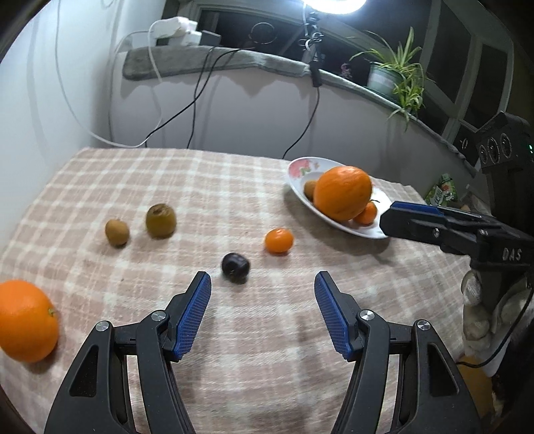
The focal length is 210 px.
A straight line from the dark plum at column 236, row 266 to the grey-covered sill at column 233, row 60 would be 0.426 meters long.
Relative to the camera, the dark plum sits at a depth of 0.163 meters.
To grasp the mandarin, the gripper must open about 0.030 meters.
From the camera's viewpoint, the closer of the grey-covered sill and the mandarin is the mandarin.
